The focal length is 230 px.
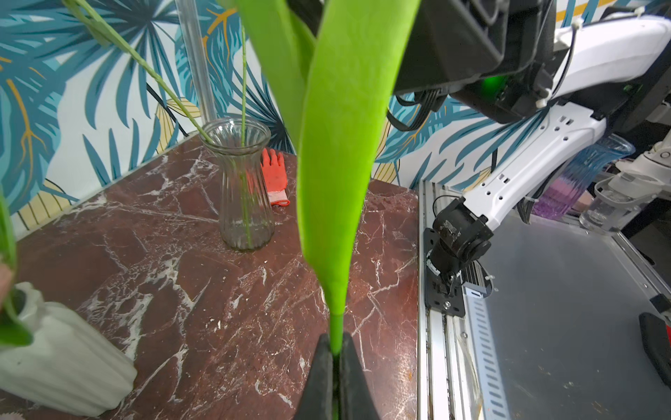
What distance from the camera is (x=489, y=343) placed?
404 mm

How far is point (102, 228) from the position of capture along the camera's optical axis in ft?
1.488

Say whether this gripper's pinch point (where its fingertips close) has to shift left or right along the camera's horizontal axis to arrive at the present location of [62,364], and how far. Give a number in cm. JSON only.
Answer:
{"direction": "left", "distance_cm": 24.0}

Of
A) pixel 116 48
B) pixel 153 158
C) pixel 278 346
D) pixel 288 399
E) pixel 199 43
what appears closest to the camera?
pixel 288 399

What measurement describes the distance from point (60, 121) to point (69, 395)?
0.490m

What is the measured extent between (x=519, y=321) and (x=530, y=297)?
0.077 metres

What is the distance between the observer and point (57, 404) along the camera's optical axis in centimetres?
22.8

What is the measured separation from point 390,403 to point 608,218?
82.4cm

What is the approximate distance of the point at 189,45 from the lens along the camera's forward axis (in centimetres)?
67.3

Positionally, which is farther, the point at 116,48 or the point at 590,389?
the point at 116,48

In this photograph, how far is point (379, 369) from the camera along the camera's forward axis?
355 millimetres

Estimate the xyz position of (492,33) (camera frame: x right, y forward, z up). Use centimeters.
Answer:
(5.8, 8.6, 6.1)

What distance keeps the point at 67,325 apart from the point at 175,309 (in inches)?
6.77

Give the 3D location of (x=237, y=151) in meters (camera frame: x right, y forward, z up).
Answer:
(-0.137, 0.329, 0.075)

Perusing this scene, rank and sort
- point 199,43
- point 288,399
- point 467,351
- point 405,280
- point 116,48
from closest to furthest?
point 288,399, point 467,351, point 405,280, point 116,48, point 199,43

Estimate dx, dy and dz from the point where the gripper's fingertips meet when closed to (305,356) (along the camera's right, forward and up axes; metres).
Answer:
(-0.045, 0.256, -0.156)

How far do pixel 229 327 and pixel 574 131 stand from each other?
1.887 ft

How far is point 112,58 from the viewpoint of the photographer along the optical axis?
0.515m

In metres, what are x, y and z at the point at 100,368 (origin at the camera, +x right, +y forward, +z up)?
(-0.243, 0.242, -0.155)

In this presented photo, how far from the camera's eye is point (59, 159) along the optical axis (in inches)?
18.51

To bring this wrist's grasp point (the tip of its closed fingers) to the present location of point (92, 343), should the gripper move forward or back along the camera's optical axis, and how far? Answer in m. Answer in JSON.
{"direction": "forward", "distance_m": 0.135}

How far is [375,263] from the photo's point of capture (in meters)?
0.493

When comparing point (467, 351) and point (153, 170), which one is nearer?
point (467, 351)

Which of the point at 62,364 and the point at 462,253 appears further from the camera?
the point at 462,253

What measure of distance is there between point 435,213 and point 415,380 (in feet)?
1.303

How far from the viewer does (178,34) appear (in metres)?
0.643

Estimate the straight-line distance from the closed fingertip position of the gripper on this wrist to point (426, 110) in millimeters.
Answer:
159
